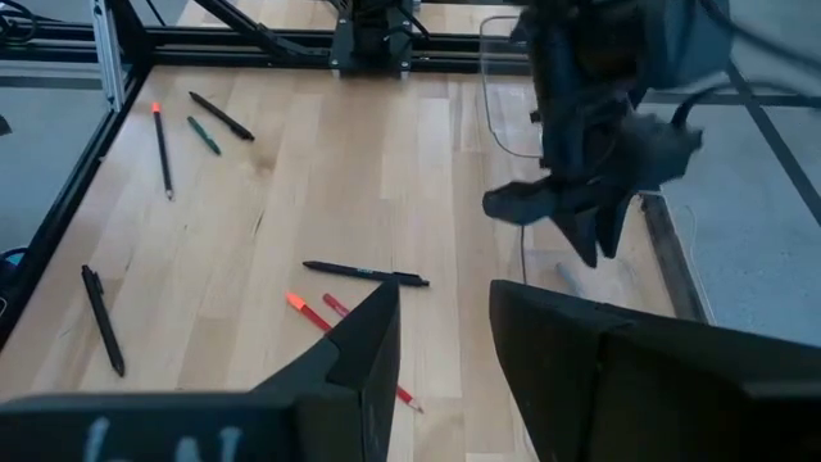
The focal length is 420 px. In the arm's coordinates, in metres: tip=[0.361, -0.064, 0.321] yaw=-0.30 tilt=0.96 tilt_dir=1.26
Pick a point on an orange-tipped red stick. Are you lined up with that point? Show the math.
Orange-tipped red stick: at (295, 300)
Spot straight below the gripper: (413, 451)
Gap right in the picture ≈ -0.129 m
Gap up in the picture ≈ 0.144 m
Picture right, in the arm's axes = (cos(yaw), sin(yaw)) = (cos(-0.30), sin(-0.30)) = (0.955, -0.296)
Picture up, in the arm's axes = (-sin(yaw), cos(yaw)) = (0.296, 0.955)
Move = gap right × picture right + gap up × picture up = -0.129 × (0.955, -0.296) + 0.144 × (0.296, 0.955) = (-0.081, 0.176) m
Target = tip + move = (0.361, -0.064) + (-0.081, 0.176) = (0.280, 0.112) m
Length of the move = √((-0.081)² + 0.176²) = 0.194 m
Lined up (within 0.02 m)? 0.194 ≥ 0.02, so no
